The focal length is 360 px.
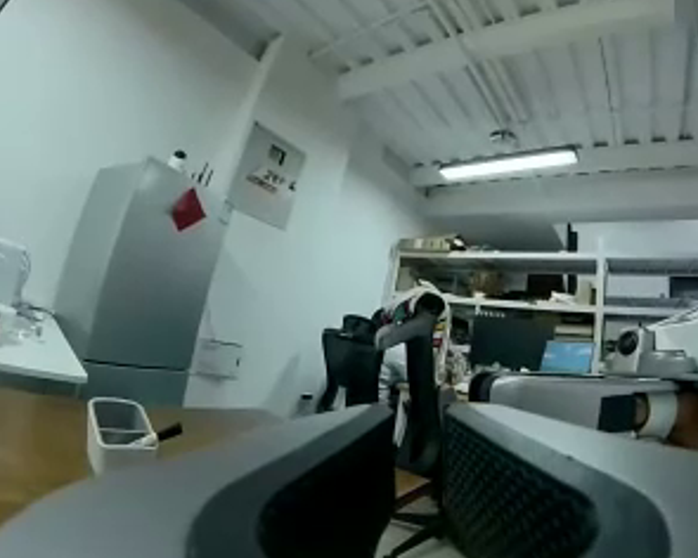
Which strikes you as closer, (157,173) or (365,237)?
(157,173)

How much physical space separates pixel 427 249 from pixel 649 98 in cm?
234.1

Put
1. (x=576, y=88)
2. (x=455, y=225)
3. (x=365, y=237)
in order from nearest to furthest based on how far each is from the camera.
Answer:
(x=576, y=88)
(x=365, y=237)
(x=455, y=225)

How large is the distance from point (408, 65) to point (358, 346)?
196.9cm

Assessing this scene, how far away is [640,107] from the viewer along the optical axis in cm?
193.8

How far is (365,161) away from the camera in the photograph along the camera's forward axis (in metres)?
3.298

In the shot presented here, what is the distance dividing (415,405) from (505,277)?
87.23 inches

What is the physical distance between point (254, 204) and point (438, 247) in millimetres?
1836

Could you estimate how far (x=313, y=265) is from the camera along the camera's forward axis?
2703 mm

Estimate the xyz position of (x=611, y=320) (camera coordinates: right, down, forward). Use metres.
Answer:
(2.099, 0.390, 2.426)

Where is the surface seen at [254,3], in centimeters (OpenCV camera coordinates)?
(-73.1, -187.7, 207.0)

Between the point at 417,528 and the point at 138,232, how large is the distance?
201.0 centimetres

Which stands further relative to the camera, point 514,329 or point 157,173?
point 514,329

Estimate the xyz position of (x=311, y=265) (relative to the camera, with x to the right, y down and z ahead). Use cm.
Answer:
(-28.4, -9.5, 269.3)

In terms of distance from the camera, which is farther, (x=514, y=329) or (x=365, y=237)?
(x=365, y=237)

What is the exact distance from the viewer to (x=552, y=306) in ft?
8.337

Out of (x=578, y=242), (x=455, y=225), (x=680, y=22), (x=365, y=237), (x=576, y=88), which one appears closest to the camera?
(x=680, y=22)

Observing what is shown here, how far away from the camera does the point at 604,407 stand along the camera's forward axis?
146 mm

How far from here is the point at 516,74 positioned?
2116 mm

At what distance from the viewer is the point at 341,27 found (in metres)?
2.136

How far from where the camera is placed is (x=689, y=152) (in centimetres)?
204.5

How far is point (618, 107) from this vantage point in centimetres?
203.2

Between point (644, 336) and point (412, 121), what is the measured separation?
3.320 m
